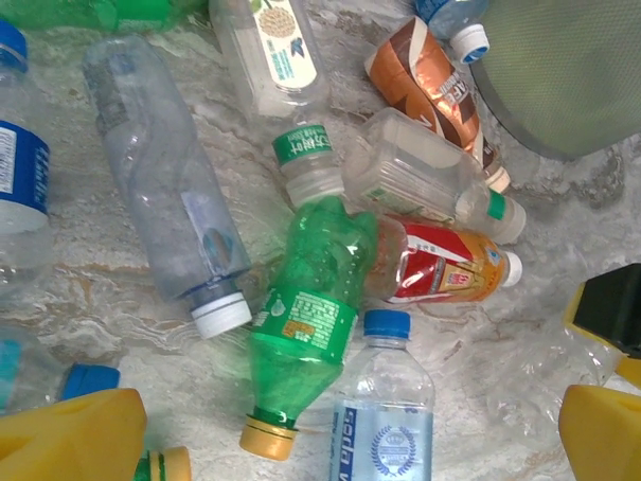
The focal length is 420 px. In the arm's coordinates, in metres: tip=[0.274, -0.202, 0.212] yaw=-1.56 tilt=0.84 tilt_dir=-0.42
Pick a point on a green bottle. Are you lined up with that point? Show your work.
Green bottle: pixel (304, 323)
Where the gripper would land, going straight down: (220, 391)
Offset right in the picture ≈ 0.034 m
Offset up in the picture ≈ 0.039 m
Picture right, in the arm's axes = (cos(yaw), sin(yaw)) = (cos(-1.56), sin(-1.56)) = (0.011, -1.000)
Picture up, in the arm's axes = (-sin(yaw), cos(yaw)) = (1.000, 0.011)
Move = offset right × picture right + offset up × picture up = 0.034 × (0.011, -1.000) + 0.039 × (1.000, 0.011) = (0.039, -0.034) m
New position = tip + move = (0.274, -0.202) + (0.039, -0.034) = (0.313, -0.236) m
Length of the move = √(0.039² + (-0.034)²) = 0.052 m
Lined up (within 0.02 m)? 0.052 ≥ 0.02, so no
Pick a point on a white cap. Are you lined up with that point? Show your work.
White cap: pixel (227, 313)
Where the gripper would land, going straight down: (220, 391)
Offset right in the picture ≈ -0.007 m
Offset up in the picture ≈ 0.044 m
Picture right, in the arm's axes = (cos(yaw), sin(yaw)) = (cos(-1.56), sin(-1.56)) = (0.011, -1.000)
Picture up, in the arm's axes = (-sin(yaw), cos(yaw)) = (1.000, 0.011)
Move = offset right × picture right + offset up × picture up = -0.007 × (0.011, -1.000) + 0.044 × (1.000, 0.011) = (0.044, 0.007) m
New position = tip + move = (0.274, -0.202) + (0.044, 0.007) = (0.318, -0.195) m
Length of the move = √(0.044² + 0.007²) = 0.045 m
Lined up (within 0.02 m)? 0.045 ≥ 0.02, so no
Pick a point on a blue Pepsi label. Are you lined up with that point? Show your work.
Blue Pepsi label: pixel (24, 153)
Where the gripper would land, going straight down: (220, 391)
Offset right in the picture ≈ -0.115 m
Offset up in the picture ≈ 0.117 m
Picture right, in the arm's axes = (cos(yaw), sin(yaw)) = (cos(-1.56), sin(-1.56)) = (0.011, -1.000)
Picture up, in the arm's axes = (-sin(yaw), cos(yaw)) = (1.000, 0.011)
Move = offset right × picture right + offset up × picture up = -0.115 × (0.011, -1.000) + 0.117 × (1.000, 0.011) = (0.116, 0.116) m
New position = tip + move = (0.274, -0.202) + (0.116, 0.116) = (0.390, -0.086) m
Length of the move = √(0.116² + 0.116²) = 0.164 m
Lined up (within 0.02 m)? 0.164 ≥ 0.02, so no
